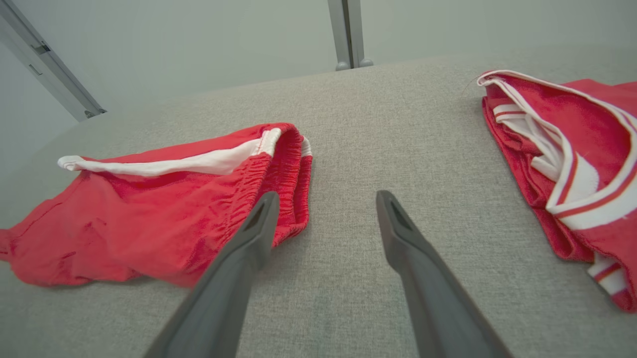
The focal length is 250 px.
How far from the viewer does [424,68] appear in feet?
1.07

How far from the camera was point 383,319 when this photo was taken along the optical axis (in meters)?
0.14

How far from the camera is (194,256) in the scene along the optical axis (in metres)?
0.14

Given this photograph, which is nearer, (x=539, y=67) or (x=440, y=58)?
(x=539, y=67)

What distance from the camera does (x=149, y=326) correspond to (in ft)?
0.56

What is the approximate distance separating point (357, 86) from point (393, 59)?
0.46m

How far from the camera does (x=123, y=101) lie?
94.0cm

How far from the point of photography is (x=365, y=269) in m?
0.16

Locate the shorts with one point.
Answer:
[150, 218]

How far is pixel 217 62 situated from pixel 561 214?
887 millimetres

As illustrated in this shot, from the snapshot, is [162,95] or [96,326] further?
[162,95]

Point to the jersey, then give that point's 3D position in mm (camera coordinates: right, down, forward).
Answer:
(573, 149), at (166, -19, 151)

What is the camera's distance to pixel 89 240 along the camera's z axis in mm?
191

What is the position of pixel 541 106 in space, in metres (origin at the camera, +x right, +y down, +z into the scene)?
(0.179, -0.058, 0.189)

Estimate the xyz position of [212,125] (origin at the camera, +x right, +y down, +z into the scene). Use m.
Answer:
(-0.140, -0.072, 0.329)

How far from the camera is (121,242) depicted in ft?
0.54

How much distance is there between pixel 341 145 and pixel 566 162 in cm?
16.5

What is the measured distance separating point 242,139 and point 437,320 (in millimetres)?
188

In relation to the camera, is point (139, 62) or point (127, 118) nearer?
point (127, 118)
